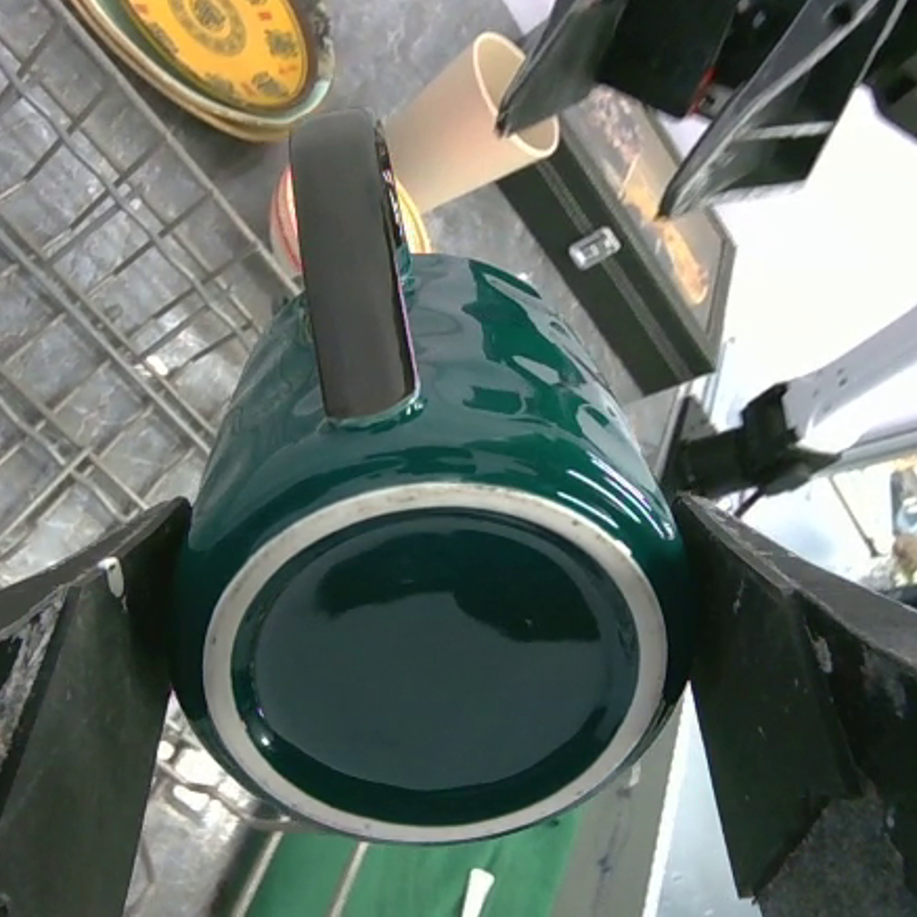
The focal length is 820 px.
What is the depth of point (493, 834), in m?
0.13
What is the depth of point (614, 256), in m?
0.75
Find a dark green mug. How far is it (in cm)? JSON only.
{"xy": [434, 629], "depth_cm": 11.8}
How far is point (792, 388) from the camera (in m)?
0.73
